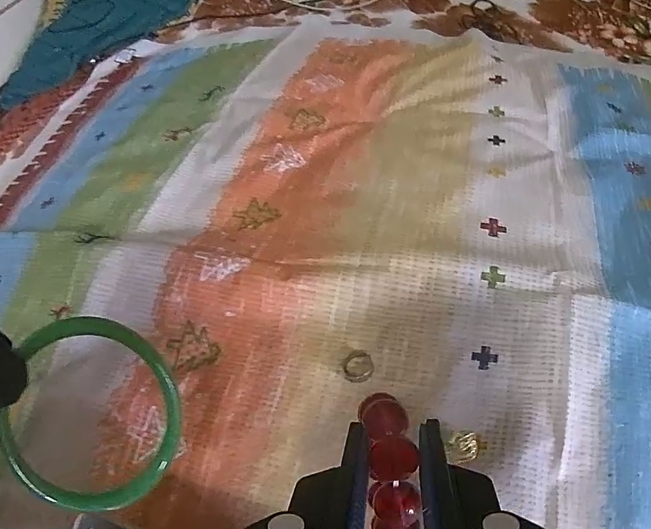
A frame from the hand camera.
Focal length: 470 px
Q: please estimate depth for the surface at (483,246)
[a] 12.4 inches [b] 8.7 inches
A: a
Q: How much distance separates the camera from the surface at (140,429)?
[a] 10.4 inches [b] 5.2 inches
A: a
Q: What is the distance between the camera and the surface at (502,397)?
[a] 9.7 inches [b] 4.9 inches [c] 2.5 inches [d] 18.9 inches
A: a
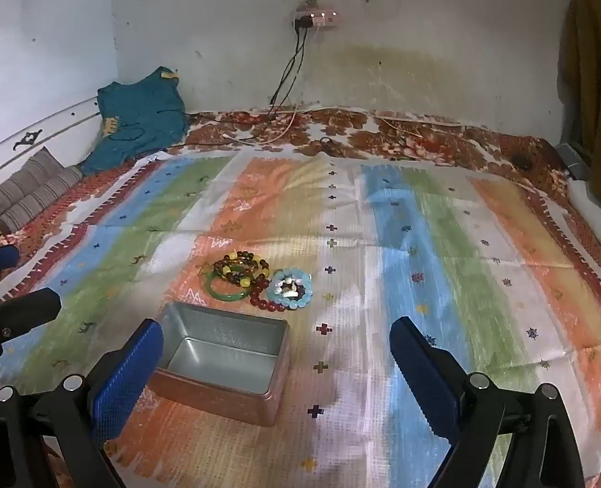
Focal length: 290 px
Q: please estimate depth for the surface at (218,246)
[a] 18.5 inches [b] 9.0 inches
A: a
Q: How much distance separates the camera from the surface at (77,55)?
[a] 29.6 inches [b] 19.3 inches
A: a
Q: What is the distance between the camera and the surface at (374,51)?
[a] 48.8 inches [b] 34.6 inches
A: b
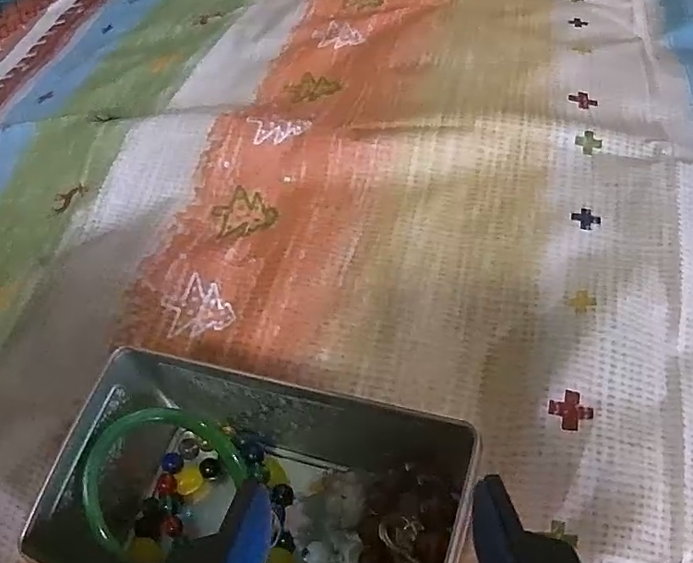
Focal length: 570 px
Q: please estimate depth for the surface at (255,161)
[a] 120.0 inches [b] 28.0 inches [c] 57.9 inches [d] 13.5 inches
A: d
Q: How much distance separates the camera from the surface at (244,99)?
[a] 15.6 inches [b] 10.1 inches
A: a
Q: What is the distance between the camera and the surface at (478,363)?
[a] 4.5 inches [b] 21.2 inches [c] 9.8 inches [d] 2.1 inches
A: c
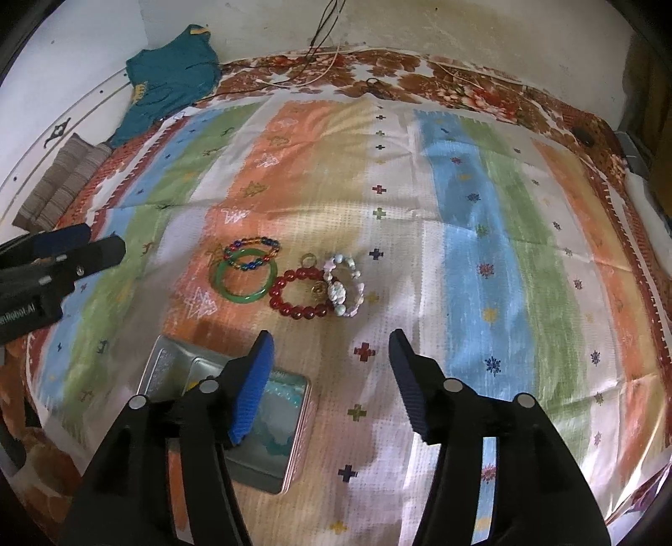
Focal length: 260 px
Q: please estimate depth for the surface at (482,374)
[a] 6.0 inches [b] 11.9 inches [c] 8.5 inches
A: c
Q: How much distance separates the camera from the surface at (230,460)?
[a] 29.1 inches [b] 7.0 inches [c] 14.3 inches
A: b
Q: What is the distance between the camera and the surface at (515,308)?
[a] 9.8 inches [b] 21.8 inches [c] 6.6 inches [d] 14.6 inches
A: a
